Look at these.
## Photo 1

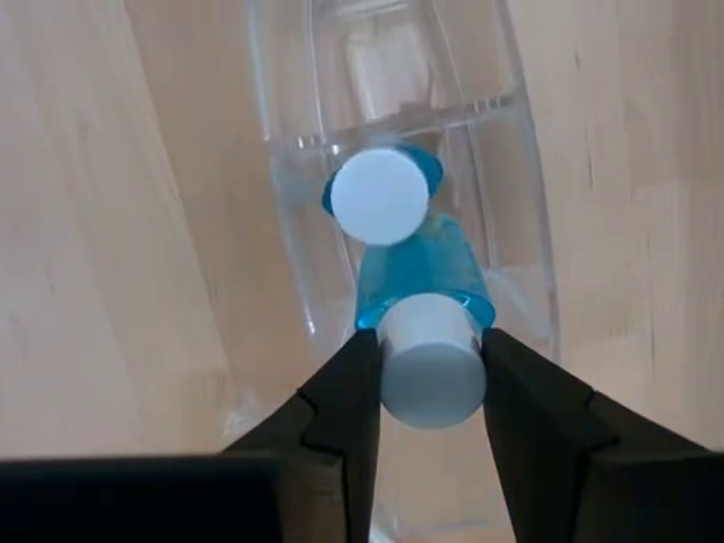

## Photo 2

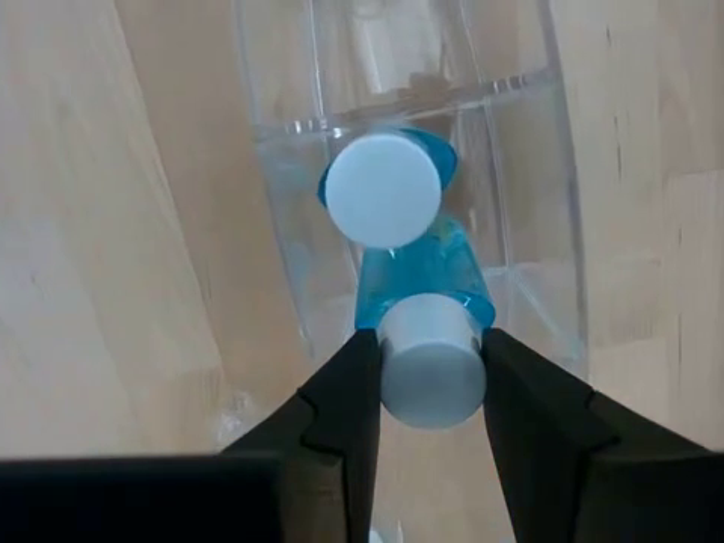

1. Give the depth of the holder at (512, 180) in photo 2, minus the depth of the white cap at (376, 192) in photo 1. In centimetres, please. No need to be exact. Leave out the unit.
8
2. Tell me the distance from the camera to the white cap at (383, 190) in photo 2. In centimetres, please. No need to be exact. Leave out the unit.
9
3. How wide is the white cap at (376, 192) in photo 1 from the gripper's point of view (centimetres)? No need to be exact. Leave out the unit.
2
